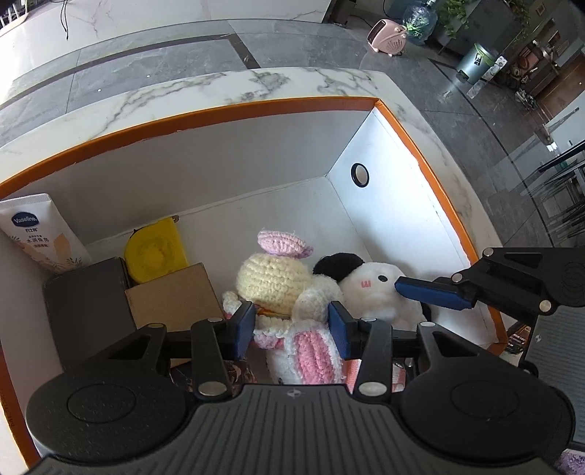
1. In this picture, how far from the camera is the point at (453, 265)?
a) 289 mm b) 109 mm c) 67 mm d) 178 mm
d
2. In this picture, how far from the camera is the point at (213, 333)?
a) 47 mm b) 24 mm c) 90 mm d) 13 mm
c
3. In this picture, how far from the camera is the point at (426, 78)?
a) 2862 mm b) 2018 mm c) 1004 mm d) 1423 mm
d
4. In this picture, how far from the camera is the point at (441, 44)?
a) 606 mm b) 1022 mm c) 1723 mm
c
